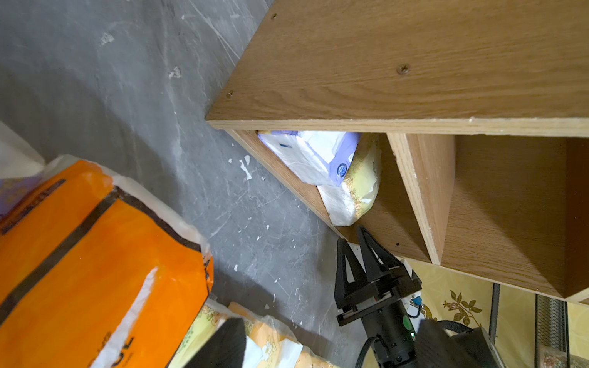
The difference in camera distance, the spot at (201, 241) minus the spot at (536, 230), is -140 millimeters.
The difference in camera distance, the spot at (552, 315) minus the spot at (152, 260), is 381 millimeters.
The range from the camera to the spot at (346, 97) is 153 millimeters.
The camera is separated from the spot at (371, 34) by 167 millimeters.
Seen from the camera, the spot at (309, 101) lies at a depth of 169 millimeters.
